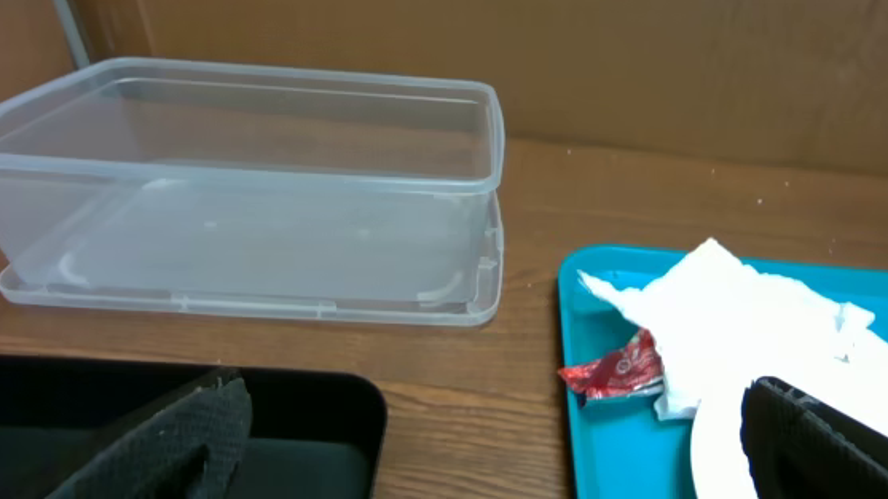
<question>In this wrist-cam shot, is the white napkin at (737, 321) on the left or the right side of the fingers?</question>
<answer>right</answer>
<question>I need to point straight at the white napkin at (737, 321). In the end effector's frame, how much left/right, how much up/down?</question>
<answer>0.153 metres right, then 0.137 metres down</answer>
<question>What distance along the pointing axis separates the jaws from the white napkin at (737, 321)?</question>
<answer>0.198 metres</answer>
